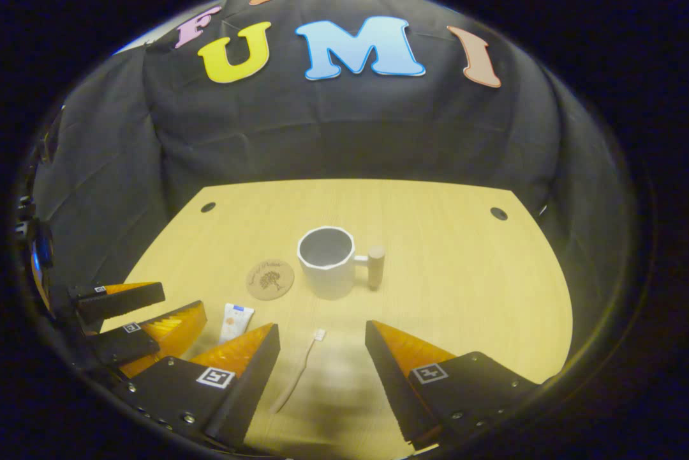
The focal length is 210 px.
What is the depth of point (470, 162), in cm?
53.3
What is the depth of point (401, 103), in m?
0.450
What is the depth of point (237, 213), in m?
0.510
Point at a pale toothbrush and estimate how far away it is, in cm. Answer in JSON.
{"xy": [298, 369], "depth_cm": 21.9}
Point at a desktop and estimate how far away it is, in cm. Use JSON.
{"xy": [455, 268], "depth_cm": 32.4}
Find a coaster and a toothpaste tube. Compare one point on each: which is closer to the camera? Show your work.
Coaster: pixel (270, 279), depth: about 32.2 cm
Toothpaste tube: pixel (235, 321), depth: about 26.9 cm
Depths: 26.9 < 32.2
Answer: toothpaste tube
